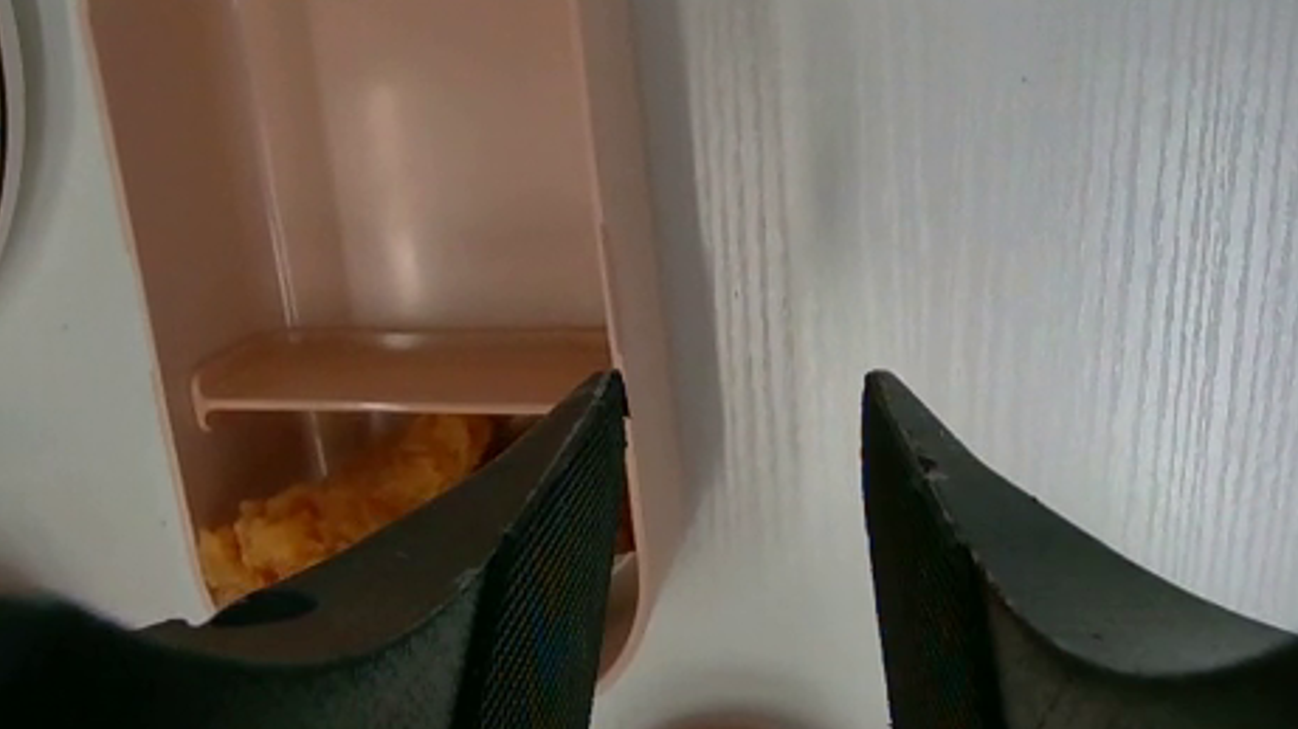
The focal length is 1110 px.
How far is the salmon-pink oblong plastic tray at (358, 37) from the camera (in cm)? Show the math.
Physical size ≈ 10.6 cm
Edge pixels: (140, 274), (648, 209)
Size in the image = √((648 − 140)² + (274 − 209)²) = 512 px
Depth = focal length × physical size / size in the image = 1110 × 10.6 / 512 = 23.0 cm
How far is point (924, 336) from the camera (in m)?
0.242
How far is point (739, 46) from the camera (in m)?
0.235
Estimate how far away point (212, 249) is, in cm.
24.3
